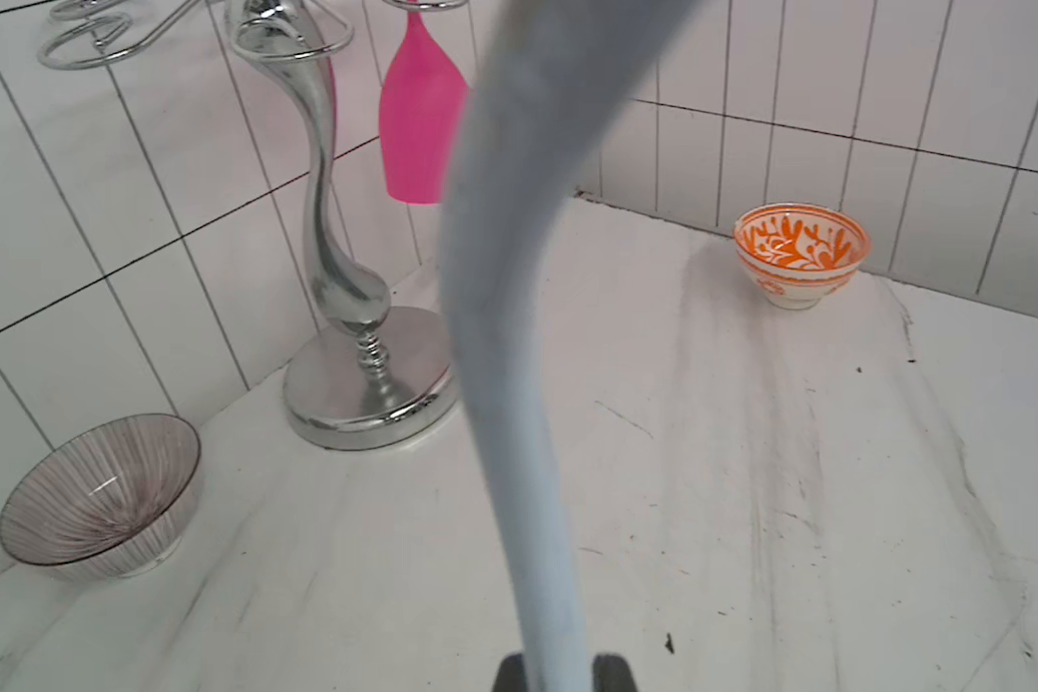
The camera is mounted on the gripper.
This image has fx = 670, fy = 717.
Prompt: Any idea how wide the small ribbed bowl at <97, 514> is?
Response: approx. 11.3 centimeters

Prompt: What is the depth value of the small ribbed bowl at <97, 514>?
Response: approx. 44.3 centimeters

